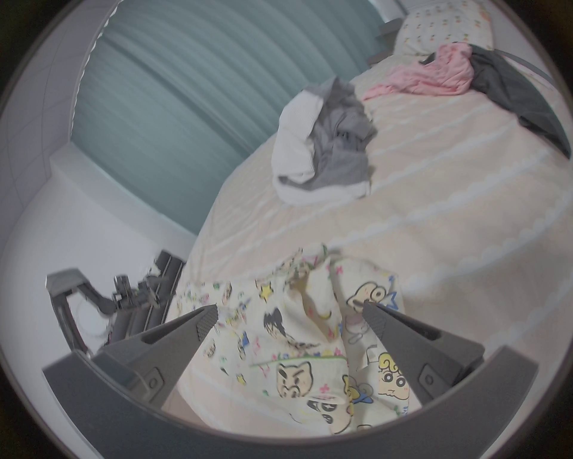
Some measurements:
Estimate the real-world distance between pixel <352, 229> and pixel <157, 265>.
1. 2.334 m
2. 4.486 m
1
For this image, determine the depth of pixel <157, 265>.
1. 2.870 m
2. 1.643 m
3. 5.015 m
2
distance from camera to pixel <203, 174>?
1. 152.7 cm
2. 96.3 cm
1
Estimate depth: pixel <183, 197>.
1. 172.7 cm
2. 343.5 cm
1
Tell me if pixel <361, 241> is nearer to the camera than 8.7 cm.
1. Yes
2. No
2
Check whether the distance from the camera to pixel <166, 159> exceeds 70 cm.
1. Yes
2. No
1
